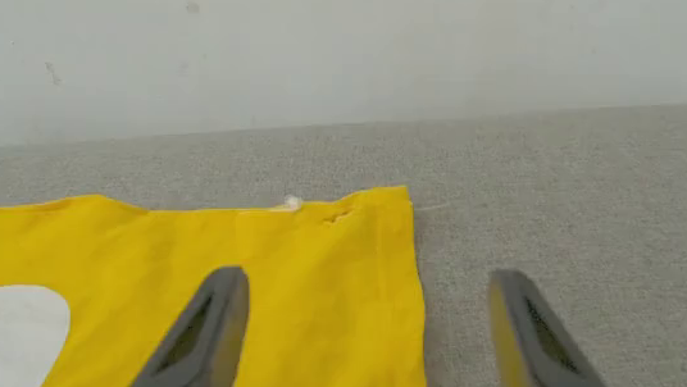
Question: How far is point column 468, row 108 away from point column 668, row 169? Report lengths in centimeters. Round it. Just the number.
Answer: 21

Question: Less than 28 centimeters between the lens and point column 94, row 13? True or false?
Answer: false

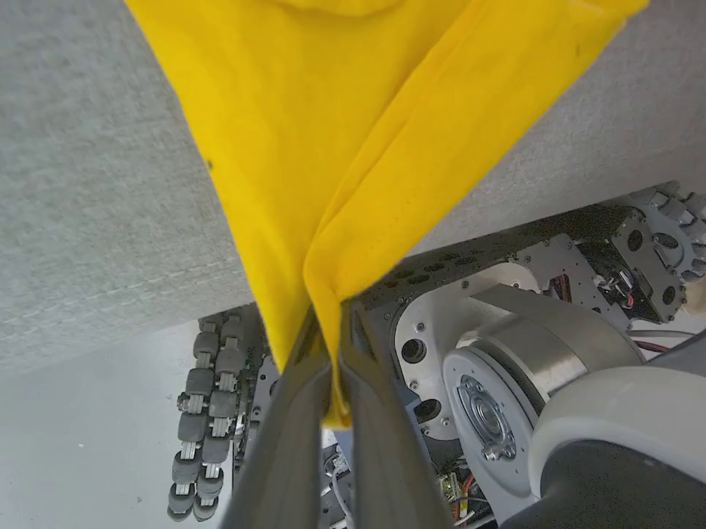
Question: How far is point column 198, row 498 away from point column 529, row 332? Report lengths in centimeters. Round it. Just the number.
Answer: 32

Question: Less than 13 centimeters between the lens and point column 182, row 479? True or false?
Answer: false

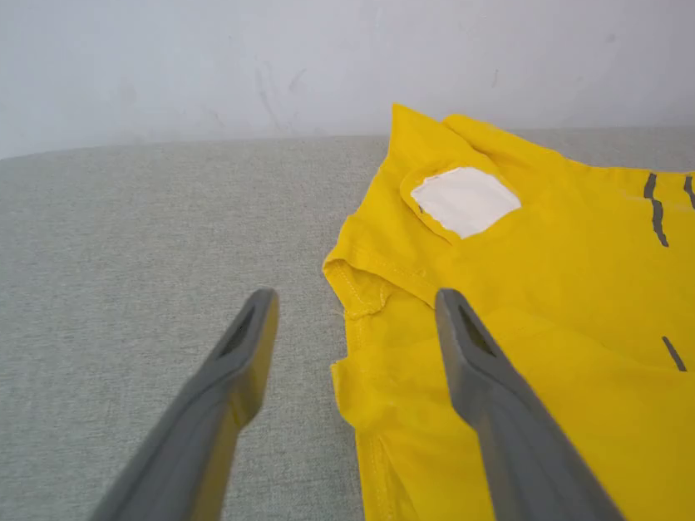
Question: How far is point column 417, row 358 away from point column 86, row 418? Report lengths in centimeters. Round it. Just the number.
Answer: 15

Question: Less than 26 centimeters between the lens and point column 518, row 18? True or false?
Answer: false

